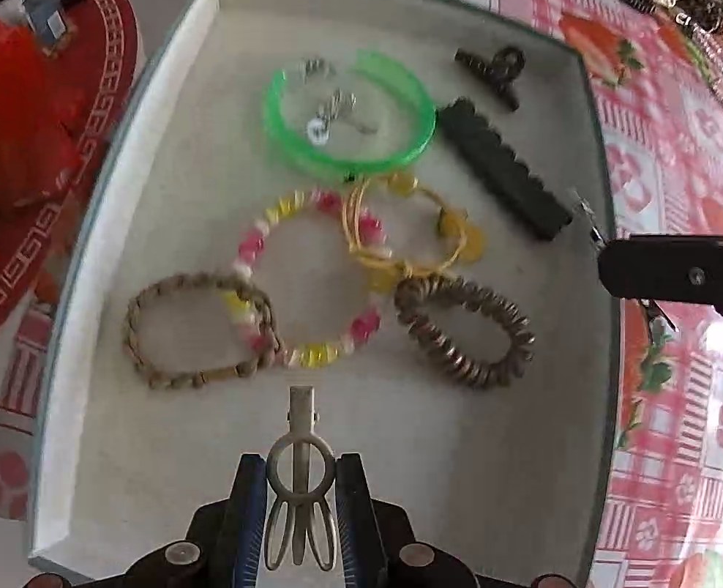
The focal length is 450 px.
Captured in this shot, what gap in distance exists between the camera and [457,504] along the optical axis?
164 mm

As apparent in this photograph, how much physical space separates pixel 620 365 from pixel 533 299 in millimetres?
50

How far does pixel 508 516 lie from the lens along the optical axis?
0.166 metres

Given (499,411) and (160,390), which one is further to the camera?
(499,411)

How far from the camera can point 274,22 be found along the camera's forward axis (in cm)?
21.5

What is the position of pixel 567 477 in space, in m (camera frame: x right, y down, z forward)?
(0.091, 0.075, 0.169)

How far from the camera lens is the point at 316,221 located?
0.594 ft

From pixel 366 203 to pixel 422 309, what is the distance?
5.0cm

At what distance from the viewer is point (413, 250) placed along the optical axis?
0.615 feet

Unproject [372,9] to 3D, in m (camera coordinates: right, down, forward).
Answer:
(0.011, -0.158, 0.214)

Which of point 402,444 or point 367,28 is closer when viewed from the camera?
point 402,444

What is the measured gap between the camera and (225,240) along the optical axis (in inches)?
6.90

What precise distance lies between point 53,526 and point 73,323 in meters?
0.077

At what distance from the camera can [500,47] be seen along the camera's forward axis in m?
0.225

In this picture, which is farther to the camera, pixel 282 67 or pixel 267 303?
pixel 282 67

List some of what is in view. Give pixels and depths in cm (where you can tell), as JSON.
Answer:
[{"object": "green bangle", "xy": [348, 116]}, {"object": "black hair clip", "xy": [508, 181], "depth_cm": 20.4}, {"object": "shallow white tray", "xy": [552, 437], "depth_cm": 17.9}, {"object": "metal clip", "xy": [301, 480], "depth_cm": 11.6}]

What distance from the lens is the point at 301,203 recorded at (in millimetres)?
180

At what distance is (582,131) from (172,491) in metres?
0.257
